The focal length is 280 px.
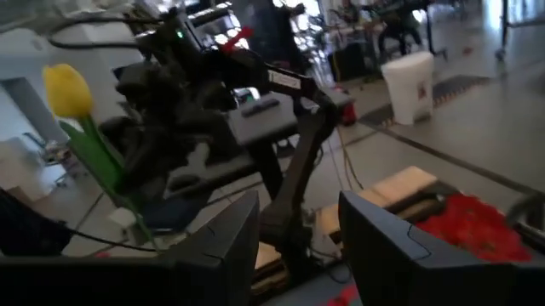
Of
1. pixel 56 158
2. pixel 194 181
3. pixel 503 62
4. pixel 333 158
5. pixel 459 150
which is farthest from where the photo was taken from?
pixel 56 158

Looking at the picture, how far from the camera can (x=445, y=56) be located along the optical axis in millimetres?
4161

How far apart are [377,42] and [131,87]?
15.282ft

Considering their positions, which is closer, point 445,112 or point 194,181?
point 194,181

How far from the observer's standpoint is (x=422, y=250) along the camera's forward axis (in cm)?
6.2

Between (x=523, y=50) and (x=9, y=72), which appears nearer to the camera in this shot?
(x=523, y=50)

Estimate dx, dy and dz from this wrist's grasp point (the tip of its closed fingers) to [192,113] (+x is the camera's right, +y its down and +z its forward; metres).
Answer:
(-0.098, -0.061, 0.180)

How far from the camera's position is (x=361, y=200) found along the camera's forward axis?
0.306ft

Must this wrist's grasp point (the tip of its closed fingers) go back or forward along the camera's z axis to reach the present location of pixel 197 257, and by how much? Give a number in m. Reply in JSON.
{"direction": "back", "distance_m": 0.052}

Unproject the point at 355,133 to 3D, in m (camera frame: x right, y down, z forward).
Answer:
(0.857, -0.215, 2.954)

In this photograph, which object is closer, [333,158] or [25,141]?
[333,158]

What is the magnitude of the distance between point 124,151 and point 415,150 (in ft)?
7.991

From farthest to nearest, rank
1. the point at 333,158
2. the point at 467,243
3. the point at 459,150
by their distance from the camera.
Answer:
the point at 333,158, the point at 459,150, the point at 467,243

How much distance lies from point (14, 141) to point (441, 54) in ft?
22.107

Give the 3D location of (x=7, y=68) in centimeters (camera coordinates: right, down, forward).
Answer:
(-387.2, -123.7, 396.1)

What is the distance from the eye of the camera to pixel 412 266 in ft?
0.198

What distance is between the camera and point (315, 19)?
4374mm

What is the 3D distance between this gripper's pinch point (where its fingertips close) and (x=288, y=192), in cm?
41.7

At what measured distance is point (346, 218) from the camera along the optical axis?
98mm

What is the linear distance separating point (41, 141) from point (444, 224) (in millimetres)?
5706

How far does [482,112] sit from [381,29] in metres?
2.313

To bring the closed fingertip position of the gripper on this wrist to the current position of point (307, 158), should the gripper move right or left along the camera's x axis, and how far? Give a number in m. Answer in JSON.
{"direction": "right", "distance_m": 0.054}

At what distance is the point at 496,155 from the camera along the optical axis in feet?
6.297

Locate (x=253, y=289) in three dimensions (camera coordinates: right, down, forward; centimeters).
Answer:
(-4.4, 27.0, 54.7)

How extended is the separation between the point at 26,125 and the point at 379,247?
5.812 meters

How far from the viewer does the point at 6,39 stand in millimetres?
3841

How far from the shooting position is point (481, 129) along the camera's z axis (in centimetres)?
226.2
